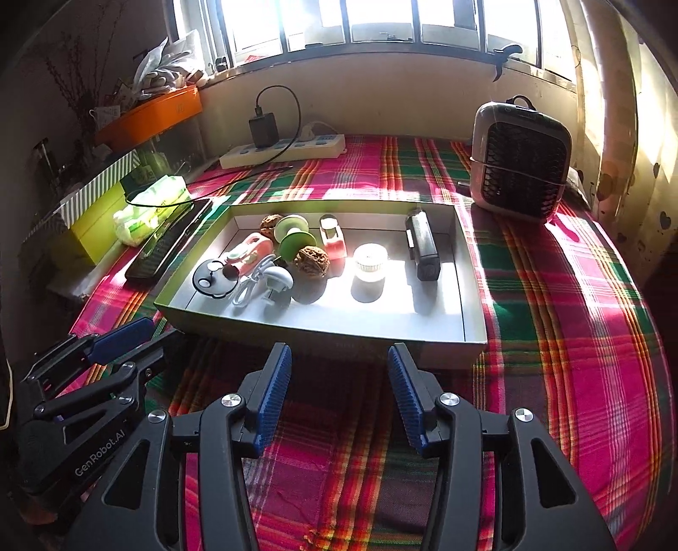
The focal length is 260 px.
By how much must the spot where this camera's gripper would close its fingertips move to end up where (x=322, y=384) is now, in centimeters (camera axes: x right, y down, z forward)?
(-1.1, 2.9, 3.4)

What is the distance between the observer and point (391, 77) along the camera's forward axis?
400mm

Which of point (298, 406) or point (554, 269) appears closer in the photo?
point (298, 406)

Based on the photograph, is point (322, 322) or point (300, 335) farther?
point (322, 322)

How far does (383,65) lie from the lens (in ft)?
1.258

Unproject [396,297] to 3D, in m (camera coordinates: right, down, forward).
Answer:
(0.047, 0.010, 0.201)

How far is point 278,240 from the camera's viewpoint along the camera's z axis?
0.801ft

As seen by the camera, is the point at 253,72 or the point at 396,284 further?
the point at 253,72

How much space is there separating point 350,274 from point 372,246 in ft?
0.099

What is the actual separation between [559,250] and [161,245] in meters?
0.497

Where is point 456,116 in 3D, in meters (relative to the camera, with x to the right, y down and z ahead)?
(0.252, -0.354, 0.425)

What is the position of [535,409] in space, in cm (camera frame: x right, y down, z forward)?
(13.5, 8.5, 12.3)

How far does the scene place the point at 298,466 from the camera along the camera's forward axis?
12.6 cm

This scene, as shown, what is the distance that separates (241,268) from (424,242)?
16.2 centimetres

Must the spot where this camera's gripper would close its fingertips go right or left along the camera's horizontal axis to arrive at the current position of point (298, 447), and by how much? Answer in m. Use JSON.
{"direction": "left", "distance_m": 0.025}

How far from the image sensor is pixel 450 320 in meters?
0.180

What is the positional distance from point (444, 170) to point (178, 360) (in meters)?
0.430

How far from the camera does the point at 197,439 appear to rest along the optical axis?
6.1 centimetres

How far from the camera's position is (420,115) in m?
0.447

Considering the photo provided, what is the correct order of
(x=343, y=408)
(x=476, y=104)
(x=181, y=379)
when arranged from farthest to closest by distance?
1. (x=476, y=104)
2. (x=181, y=379)
3. (x=343, y=408)

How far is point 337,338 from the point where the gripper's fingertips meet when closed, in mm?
18

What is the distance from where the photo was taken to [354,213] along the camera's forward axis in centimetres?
25.2

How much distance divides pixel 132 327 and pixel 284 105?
0.552 meters

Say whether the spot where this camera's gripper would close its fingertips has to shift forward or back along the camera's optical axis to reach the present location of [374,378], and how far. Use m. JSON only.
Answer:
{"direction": "forward", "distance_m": 0.032}

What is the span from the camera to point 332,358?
16.7 centimetres

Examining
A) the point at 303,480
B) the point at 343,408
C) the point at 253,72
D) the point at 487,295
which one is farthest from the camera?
the point at 253,72

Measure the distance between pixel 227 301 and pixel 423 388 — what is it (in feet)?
0.614
